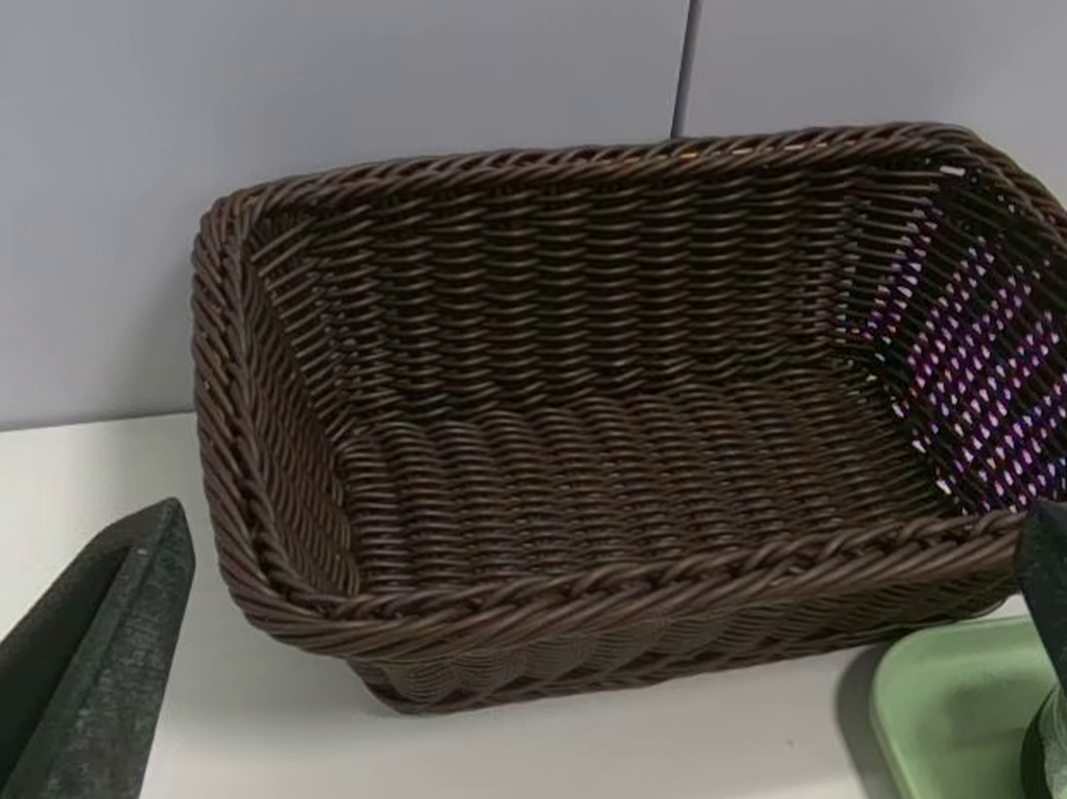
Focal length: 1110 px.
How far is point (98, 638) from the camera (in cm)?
9.4
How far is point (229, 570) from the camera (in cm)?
28.1
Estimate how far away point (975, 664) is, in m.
0.382
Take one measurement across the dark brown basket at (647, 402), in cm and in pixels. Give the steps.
True size ≈ 18.9 cm
Edge pixels: (679, 141), (748, 663)
Size in the image = √((748 − 679)² + (663 − 141)²) = 527 px
